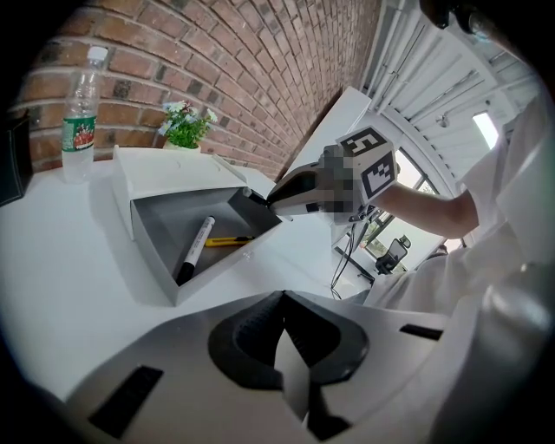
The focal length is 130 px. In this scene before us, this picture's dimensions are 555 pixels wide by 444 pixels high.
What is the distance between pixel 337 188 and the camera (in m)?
0.16

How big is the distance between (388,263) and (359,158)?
328.2cm

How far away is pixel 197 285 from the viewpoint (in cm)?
11.8

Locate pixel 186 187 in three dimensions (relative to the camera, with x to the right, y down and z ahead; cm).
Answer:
(-13.2, -5.7, 16.0)

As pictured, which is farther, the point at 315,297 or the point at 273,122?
the point at 273,122

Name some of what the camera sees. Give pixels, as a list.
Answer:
- white desk (69, 269)
- clear water bottle (81, 114)
- box (154, 228)

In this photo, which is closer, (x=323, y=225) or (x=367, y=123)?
(x=323, y=225)

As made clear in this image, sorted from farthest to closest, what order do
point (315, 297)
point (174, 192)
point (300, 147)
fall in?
point (300, 147), point (174, 192), point (315, 297)

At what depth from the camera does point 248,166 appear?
2.514 ft

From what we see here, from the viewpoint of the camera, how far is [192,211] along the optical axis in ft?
0.71

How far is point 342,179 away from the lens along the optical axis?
0.530 ft

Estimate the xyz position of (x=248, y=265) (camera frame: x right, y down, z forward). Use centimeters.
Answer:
(-5.1, 6.5, 21.6)

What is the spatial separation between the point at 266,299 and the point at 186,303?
0.343 feet

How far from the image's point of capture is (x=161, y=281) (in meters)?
0.10

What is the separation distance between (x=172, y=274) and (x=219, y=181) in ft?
0.59

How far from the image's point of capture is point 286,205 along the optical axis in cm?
18.7

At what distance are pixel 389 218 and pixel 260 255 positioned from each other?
3316 mm

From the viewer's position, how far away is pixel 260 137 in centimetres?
65.0
